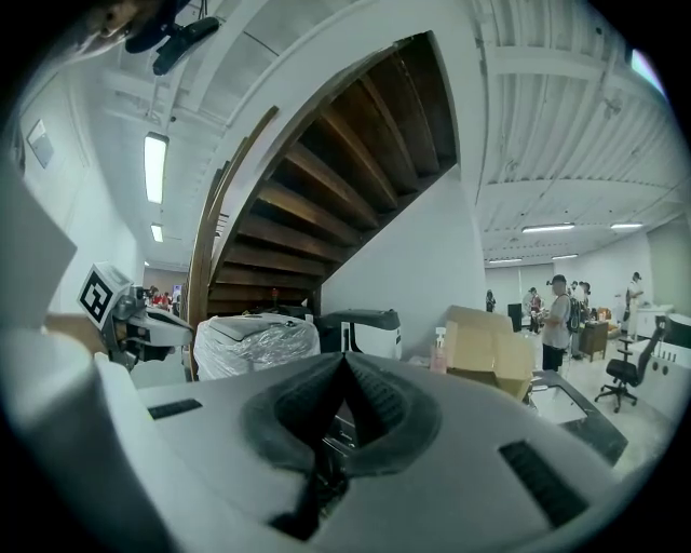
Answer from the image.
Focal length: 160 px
Estimate how far from the lens the surface at (466, 328) is. (in centimetres) Answer: 76.4 cm
For this image, is the camera closer to the surface at (375, 228) or not, when compared with the surface at (309, 154)? Answer: no
Which is closer to where the photo was taken from, the surface at (317, 148) or the surface at (234, 147)? Answer: the surface at (317, 148)
depth check: the surface at (390, 256) beyond the surface at (231, 339)? Answer: yes
Give the 3D distance separating the surface at (234, 147) and the surface at (309, 154). (in centimetres) Answer: 74.8 cm
In the actual world, the surface at (466, 328) is how far from the surface at (390, 256)? (in centimetres) Answer: 99.6 cm
What is the Euclidean distance between the surface at (375, 228) and the surface at (231, 339)? (in centimetres) Answer: 153.4 cm
